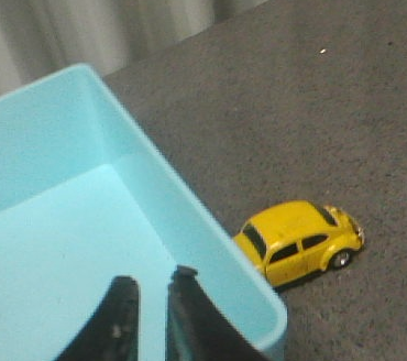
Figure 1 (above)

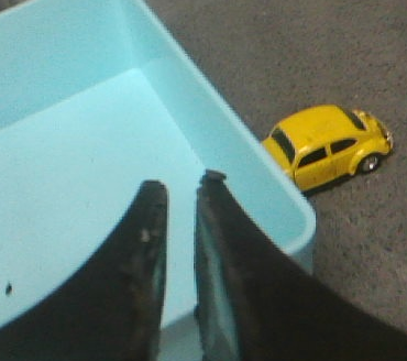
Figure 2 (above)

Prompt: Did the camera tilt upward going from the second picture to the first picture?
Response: Yes

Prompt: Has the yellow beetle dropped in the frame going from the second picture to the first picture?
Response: Yes

